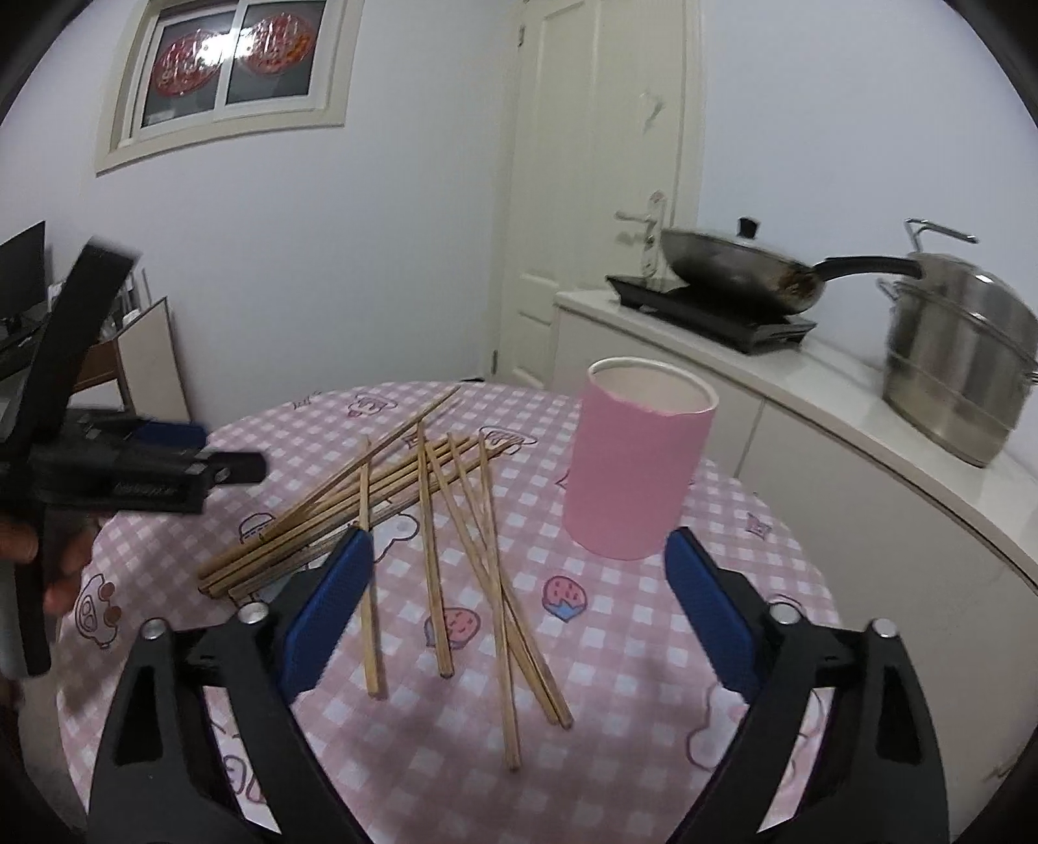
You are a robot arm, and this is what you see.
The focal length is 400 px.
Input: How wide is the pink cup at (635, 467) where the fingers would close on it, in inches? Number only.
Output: 3.0
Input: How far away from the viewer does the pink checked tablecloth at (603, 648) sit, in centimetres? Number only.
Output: 18.2
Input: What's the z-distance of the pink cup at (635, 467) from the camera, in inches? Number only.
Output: 8.2
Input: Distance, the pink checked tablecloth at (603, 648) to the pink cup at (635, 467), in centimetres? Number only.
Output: 9.9
